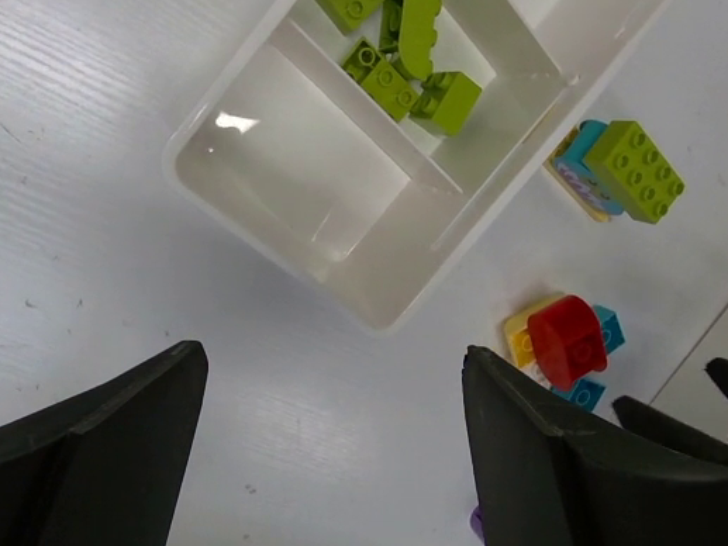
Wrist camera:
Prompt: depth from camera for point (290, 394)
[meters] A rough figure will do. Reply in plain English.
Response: Along the camera's viewing axis, point (290, 394) is 0.37 m out.

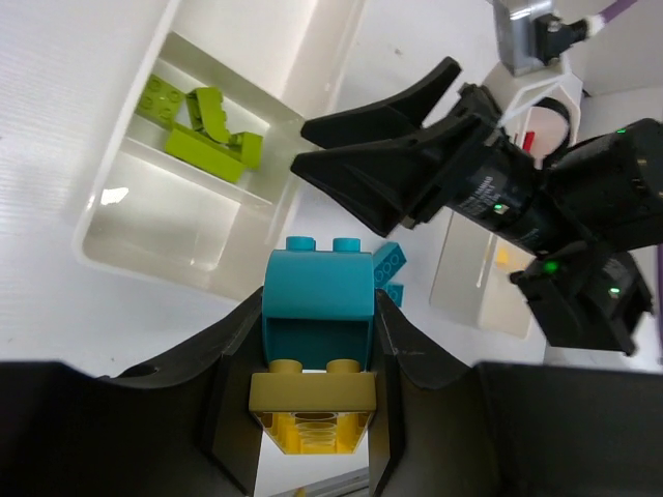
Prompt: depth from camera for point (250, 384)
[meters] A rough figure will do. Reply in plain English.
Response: Along the camera's viewing axis, point (250, 384) is 0.10 m out.

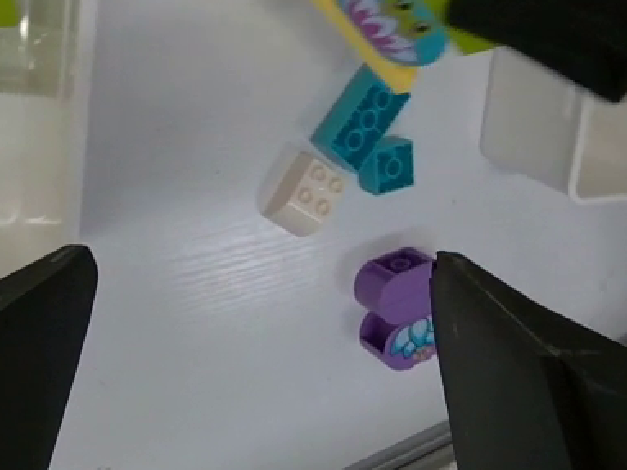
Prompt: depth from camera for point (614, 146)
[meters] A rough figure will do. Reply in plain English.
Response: Along the camera's viewing axis, point (614, 146) is 0.53 m out.

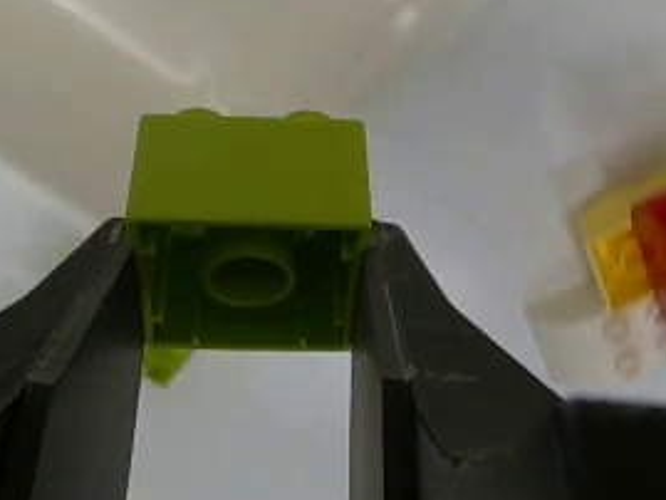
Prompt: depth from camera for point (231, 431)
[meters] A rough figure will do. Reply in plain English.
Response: Along the camera's viewing axis, point (231, 431) is 0.36 m out.

